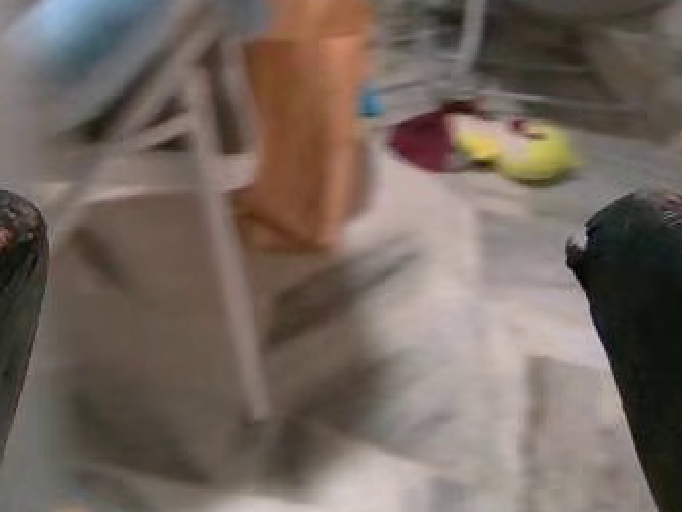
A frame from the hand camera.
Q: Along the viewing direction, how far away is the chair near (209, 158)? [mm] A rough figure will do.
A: Close to 801 mm.
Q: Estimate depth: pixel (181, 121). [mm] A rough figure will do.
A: 762 mm or so.
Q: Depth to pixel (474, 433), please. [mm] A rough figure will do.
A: Roughly 1129 mm.
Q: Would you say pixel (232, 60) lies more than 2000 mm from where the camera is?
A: No
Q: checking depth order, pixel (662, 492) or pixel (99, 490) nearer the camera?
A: Pixel (662, 492) is the nearer one.
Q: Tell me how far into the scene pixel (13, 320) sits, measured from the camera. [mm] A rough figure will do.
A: 87 mm from the camera.
